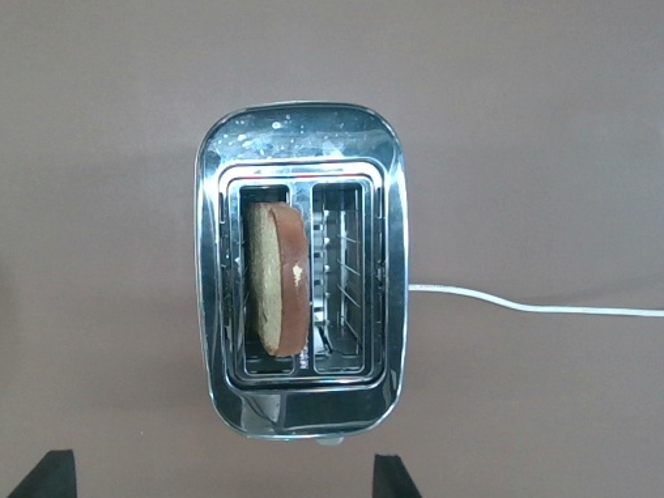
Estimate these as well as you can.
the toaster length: 24.7 cm.
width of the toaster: 15.3 cm.
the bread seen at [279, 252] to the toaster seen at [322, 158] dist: 8.4 cm.
